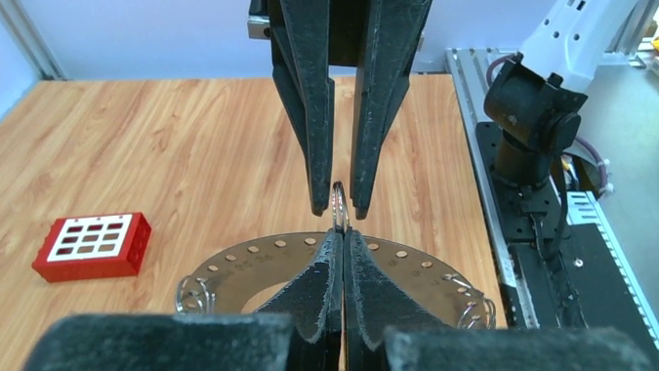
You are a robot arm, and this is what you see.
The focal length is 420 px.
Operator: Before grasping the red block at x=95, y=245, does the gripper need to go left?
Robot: Yes
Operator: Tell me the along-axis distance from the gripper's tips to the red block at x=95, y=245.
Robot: About 14.7 cm
